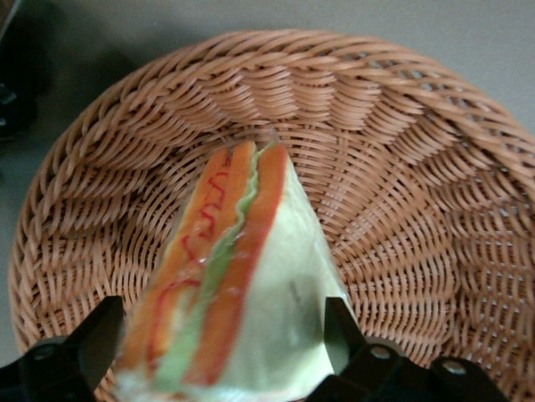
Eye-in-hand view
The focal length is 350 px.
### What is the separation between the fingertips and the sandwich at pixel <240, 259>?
3.8 cm.

